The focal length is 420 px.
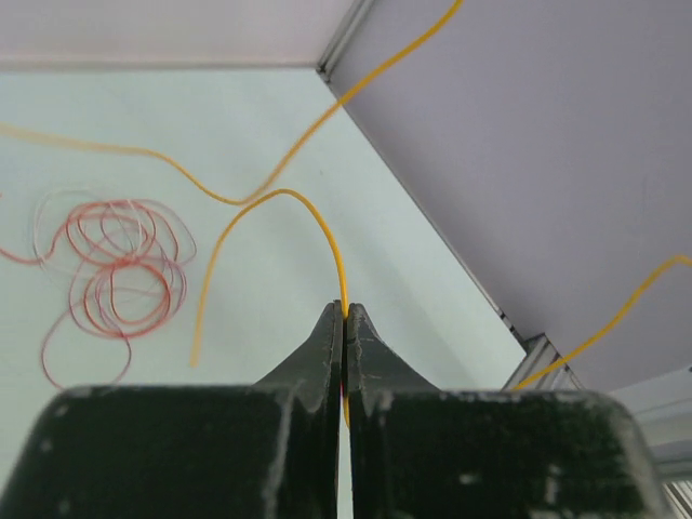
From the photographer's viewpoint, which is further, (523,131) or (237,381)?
(523,131)

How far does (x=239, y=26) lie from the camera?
70.3cm

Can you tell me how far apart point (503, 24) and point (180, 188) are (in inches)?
23.07

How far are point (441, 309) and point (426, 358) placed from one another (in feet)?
0.344

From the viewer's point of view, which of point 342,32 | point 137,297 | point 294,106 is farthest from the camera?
point 342,32

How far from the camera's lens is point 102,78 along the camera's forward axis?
575 mm

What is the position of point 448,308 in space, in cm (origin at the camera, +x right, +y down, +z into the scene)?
(16.8, 7.8, 72.1)

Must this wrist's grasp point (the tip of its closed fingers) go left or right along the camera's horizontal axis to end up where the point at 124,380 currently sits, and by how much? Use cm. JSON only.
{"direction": "left", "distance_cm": 21.5}

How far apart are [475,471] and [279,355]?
494 millimetres

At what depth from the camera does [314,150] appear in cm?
74.1

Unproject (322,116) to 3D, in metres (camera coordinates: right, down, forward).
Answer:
(-0.052, -0.283, 0.813)

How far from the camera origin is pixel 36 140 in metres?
0.479

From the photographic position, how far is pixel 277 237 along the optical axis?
597mm

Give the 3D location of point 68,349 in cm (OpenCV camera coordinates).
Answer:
(-26.3, 8.1, 39.2)

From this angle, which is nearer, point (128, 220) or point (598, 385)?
point (128, 220)

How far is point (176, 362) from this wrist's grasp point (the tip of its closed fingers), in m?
0.351

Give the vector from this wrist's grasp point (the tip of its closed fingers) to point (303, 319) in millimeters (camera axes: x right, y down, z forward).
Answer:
(-59, 56, 401)

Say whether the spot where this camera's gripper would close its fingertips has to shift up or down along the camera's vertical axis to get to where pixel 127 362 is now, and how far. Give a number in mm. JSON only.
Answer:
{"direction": "down", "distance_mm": 81}

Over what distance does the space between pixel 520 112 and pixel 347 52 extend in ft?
1.327

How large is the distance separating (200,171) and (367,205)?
287mm

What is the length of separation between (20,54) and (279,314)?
0.455 m

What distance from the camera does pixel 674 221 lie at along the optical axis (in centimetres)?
63.8

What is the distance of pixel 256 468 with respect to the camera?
3.1 centimetres

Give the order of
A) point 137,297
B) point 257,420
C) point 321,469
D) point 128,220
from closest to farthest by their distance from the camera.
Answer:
point 257,420, point 321,469, point 137,297, point 128,220

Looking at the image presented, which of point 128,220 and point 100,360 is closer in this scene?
point 100,360

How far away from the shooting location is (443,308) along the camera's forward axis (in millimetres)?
713

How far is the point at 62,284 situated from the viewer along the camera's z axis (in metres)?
0.417
